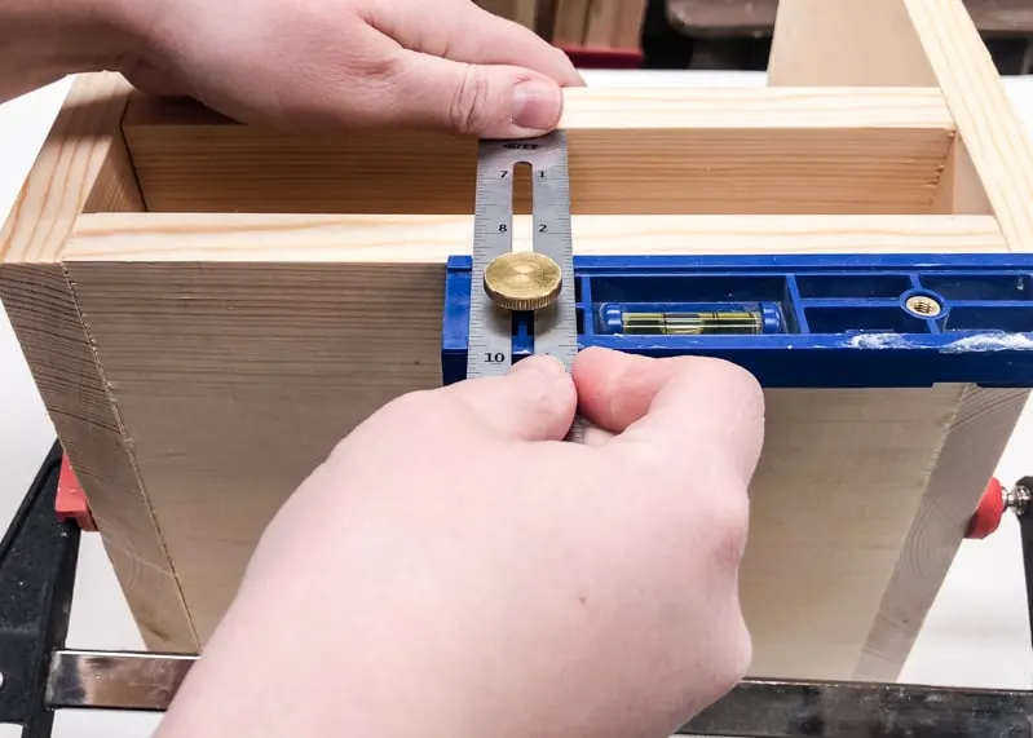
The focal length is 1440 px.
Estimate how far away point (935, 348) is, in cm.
35.4
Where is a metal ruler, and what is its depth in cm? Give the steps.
Position in the image: (542, 242)
Opposite edges: (524, 141), (568, 438)
Size in the image = √((568 − 524)² + (438 − 141)²) = 300 px
Actual size ≈ 8.3 cm
Distance = focal length × actual size ÷ size in the image = 1440 × 8.3 ÷ 300 = 39.8 cm
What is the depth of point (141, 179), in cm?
45.7
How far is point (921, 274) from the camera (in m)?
0.38
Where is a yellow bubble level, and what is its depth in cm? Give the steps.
Position in the image: (692, 323)
Opposite edges: (621, 323), (762, 323)
Size in the image = 762 − 621 = 141 px
Actual size ≈ 3.7 cm
Distance = focal length × actual size ÷ size in the image = 1440 × 3.7 ÷ 141 = 37.8 cm
